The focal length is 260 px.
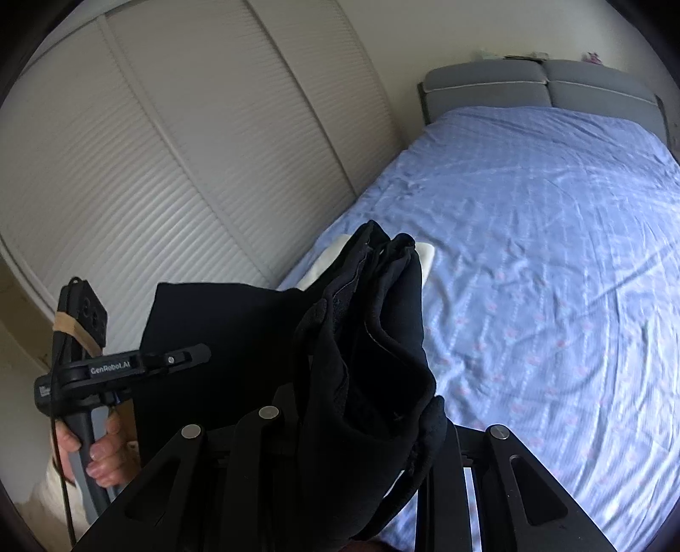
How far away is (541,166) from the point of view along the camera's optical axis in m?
0.645

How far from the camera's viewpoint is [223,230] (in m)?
1.148

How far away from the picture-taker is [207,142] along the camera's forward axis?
37.81 inches

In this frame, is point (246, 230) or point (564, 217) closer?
point (564, 217)

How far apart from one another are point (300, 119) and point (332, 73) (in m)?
0.513

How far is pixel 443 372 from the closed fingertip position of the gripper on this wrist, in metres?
0.347

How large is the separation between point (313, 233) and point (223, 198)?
0.604 meters

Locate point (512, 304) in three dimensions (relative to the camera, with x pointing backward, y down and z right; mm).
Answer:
(-425, 23, 321)

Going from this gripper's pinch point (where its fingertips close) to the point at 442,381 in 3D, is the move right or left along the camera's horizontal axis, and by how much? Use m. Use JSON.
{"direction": "right", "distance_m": 0.166}

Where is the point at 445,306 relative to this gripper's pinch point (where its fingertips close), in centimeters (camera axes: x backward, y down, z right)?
(-36.6, -0.8, 20.0)

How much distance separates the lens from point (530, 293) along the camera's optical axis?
0.419m

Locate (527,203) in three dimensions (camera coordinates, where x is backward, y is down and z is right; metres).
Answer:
(-0.567, -0.246, 0.510)

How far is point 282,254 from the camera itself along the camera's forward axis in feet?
4.709

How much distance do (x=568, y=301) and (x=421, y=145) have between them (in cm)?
114.6

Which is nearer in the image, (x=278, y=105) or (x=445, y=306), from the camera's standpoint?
(x=445, y=306)

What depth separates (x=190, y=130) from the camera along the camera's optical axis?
34.47 inches

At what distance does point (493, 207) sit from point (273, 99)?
1267 millimetres

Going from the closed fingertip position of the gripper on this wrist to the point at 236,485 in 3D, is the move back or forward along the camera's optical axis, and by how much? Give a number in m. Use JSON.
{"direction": "back", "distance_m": 0.080}

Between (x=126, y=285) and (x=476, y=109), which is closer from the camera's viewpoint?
(x=126, y=285)

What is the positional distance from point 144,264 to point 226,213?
462mm

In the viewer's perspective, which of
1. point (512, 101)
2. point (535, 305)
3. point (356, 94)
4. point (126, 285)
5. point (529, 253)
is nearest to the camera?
point (535, 305)

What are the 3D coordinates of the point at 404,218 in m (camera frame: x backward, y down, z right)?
(-0.764, -0.226, 0.184)

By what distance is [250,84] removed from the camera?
39.51 inches

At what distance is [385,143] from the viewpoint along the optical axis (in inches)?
73.65

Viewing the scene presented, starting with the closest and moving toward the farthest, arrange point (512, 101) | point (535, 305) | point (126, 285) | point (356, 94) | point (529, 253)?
point (535, 305) → point (529, 253) → point (126, 285) → point (512, 101) → point (356, 94)

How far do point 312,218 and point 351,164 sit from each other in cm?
51.8

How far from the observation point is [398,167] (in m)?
1.080
